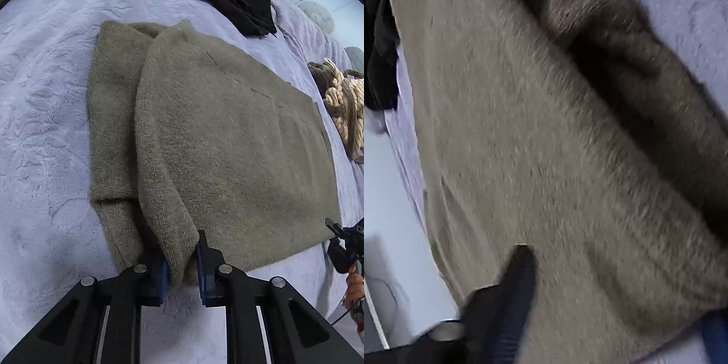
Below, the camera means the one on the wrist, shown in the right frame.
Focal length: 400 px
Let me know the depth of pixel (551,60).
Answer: I'd estimate 0.095 meters.
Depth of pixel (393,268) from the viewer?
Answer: I'd estimate 1.658 meters.
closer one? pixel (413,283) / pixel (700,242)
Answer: Closer: pixel (700,242)
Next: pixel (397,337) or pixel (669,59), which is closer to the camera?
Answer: Pixel (669,59) is in front.
